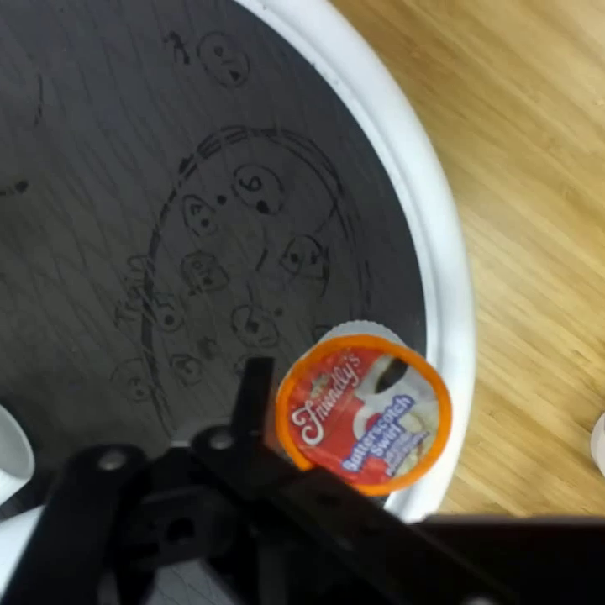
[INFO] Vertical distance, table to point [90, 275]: 7.1 inches.
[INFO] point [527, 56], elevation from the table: 0.0 inches.
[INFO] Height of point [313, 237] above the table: 7.1 inches.
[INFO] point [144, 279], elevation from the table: 7.1 inches.
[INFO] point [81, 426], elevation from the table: 7.1 inches.
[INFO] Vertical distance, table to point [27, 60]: 7.2 inches.
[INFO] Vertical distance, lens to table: 15.4 inches.
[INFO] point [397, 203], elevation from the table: 7.1 inches.
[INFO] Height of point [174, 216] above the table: 7.1 inches.
